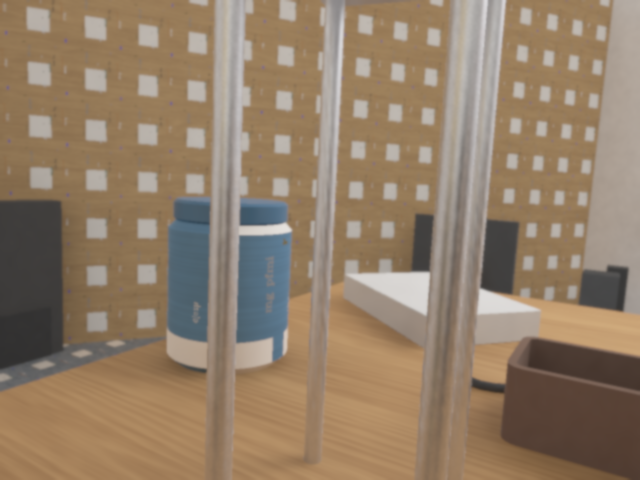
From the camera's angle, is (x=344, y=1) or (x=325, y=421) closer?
(x=344, y=1)

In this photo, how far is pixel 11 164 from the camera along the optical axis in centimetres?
254.7

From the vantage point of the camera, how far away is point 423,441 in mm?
133

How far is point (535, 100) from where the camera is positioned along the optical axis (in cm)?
380.8

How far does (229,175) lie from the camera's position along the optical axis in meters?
0.15

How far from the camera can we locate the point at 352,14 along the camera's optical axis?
314.9cm

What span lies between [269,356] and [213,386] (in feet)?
0.67

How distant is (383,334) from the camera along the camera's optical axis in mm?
453

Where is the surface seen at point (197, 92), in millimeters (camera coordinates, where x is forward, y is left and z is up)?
(2850, 685, 824)

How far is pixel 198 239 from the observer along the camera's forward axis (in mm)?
330

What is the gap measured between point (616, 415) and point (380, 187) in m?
3.18

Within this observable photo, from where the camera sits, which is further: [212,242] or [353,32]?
[353,32]

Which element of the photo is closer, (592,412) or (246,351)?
(592,412)

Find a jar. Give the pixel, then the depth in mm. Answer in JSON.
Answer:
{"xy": [253, 289], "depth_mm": 338}

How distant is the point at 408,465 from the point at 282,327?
0.14 metres

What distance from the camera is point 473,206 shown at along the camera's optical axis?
20.5cm

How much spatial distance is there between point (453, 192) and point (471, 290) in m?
0.10

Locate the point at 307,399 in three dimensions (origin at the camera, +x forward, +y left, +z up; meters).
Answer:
(0.241, 0.006, -0.076)
